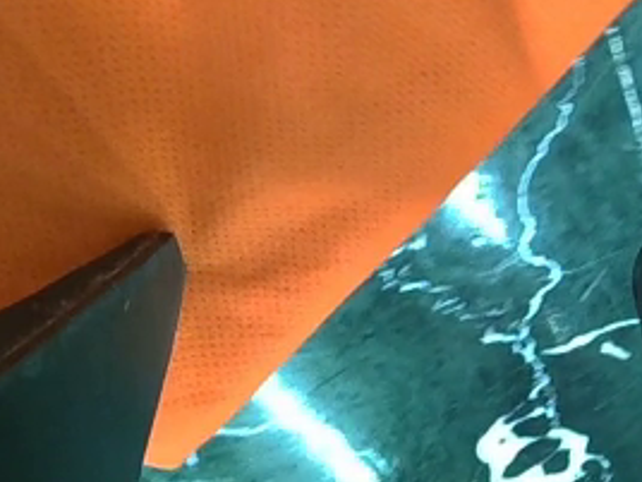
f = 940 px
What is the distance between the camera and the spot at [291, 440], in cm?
20 centimeters
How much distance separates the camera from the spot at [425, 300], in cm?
19 centimeters
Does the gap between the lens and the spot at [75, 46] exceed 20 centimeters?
Nope
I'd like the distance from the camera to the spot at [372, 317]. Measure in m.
0.19 meters
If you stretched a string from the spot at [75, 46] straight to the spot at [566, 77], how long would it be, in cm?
9 centimeters
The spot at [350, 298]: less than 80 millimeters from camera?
Nope
